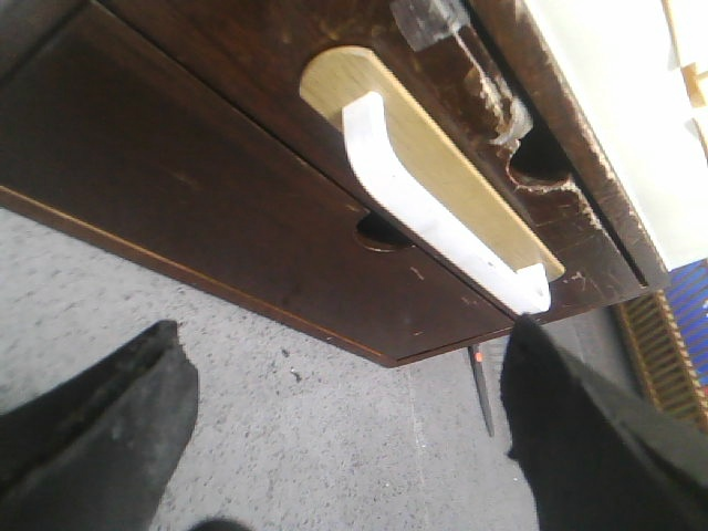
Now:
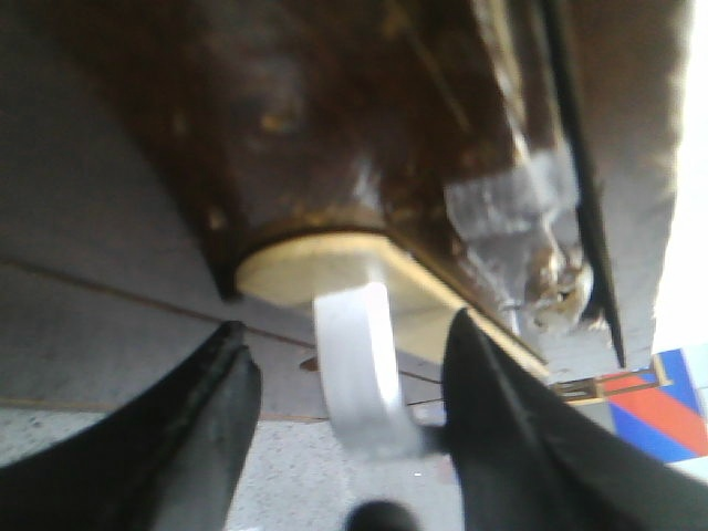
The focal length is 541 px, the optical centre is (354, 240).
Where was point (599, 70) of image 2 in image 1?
out of view
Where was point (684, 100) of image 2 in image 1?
out of view
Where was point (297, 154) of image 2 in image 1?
out of view
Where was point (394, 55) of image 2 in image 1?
out of view
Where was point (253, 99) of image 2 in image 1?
out of view
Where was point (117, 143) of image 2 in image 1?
out of view
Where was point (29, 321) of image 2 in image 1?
[196, 121]
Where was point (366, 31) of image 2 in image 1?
out of view
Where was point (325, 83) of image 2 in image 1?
out of view
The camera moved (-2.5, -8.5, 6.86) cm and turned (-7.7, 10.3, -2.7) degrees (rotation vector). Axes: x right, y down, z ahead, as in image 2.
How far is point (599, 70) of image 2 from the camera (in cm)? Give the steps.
Same point in image 1: out of view, so can't triangulate
Depth ≈ 7.3 cm
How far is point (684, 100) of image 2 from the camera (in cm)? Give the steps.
Same point in image 1: out of view, so can't triangulate
Depth ≈ 8.2 cm
